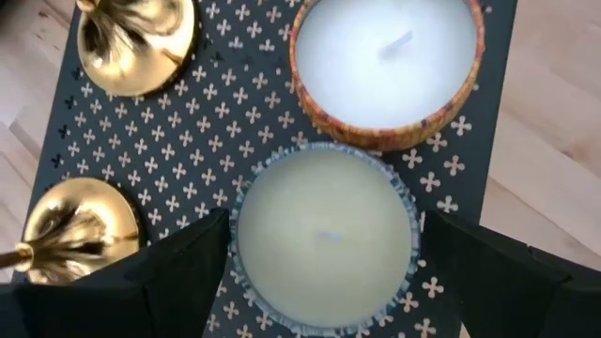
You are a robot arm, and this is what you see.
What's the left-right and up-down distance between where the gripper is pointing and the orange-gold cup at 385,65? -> 1 inch right, 2 inches up
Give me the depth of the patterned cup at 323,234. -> 4 inches
